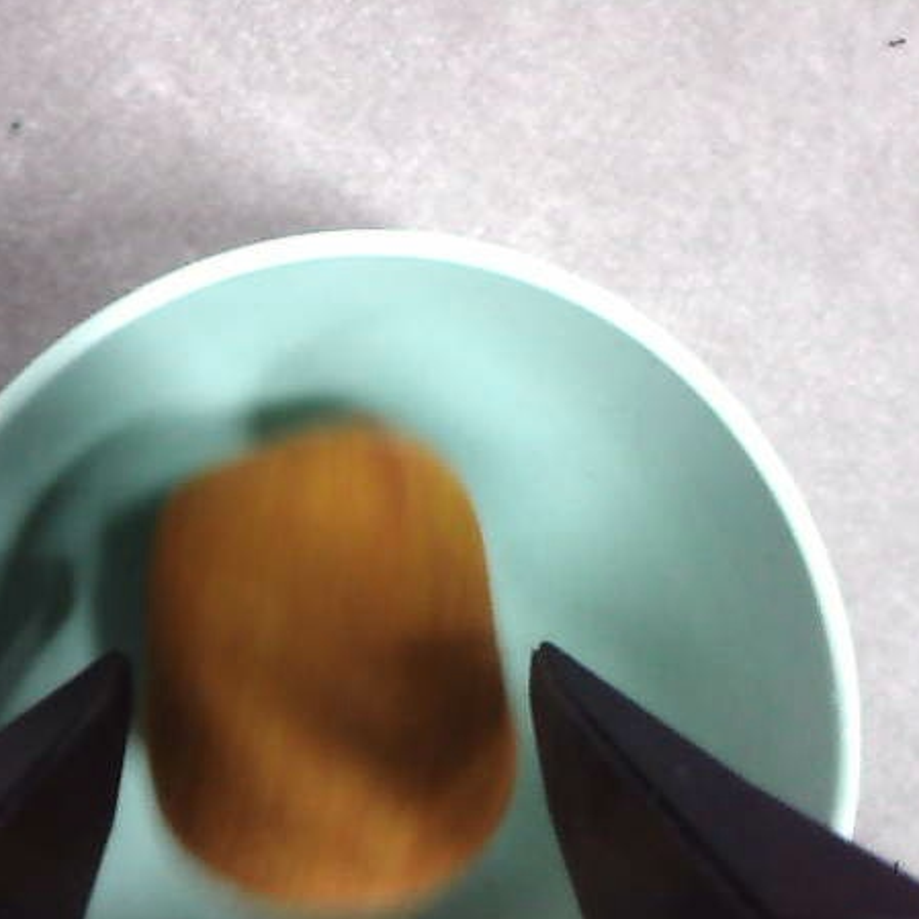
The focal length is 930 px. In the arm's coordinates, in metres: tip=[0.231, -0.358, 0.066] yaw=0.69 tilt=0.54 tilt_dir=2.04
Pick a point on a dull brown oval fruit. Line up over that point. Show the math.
Dull brown oval fruit: at (330, 731)
Going straight down, the gripper lands at: (342, 674)
Offset right in the image: about -0.002 m
Offset up in the image: about -0.006 m
Image right, in the arm's axes = (cos(yaw), sin(yaw)) = (cos(0.69), sin(0.69)) = (0.771, 0.637)
Image up, in the arm's axes = (-sin(yaw), cos(yaw)) = (-0.637, 0.771)
Move = offset right * image right + offset up * image up = -0.002 * (0.771, 0.637) + (-0.006) * (-0.637, 0.771) = (0.002, -0.006) m
New position = tip + move = (0.231, -0.358) + (0.002, -0.006) = (0.233, -0.364) m
Distance to move = sqrt(0.002^2 + (-0.006)^2) = 0.006 m
Lined up before moving (within 0.02 m)? 0.006 < 0.02, so yes
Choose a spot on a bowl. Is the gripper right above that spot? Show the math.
Bowl: at (653, 543)
Going straight down, the gripper lands at: (342, 674)
Offset right in the image: about 0.050 m
Offset up in the image: about 0.018 m
Image right, in the arm's axes = (cos(yaw), sin(yaw)) = (cos(0.69), sin(0.69)) = (0.771, 0.637)
Image up, in the arm's axes = (-sin(yaw), cos(yaw)) = (-0.637, 0.771)
Move = offset right * image right + offset up * image up = 0.050 * (0.771, 0.637) + 0.018 * (-0.637, 0.771) = (0.027, 0.046) m
New position = tip + move = (0.231, -0.358) + (0.027, 0.046) = (0.258, -0.312) m
Distance to move = sqrt(0.027^2 + 0.046^2) = 0.053 m
Lined up (within 0.02 m)? 0.053 >= 0.02, so no
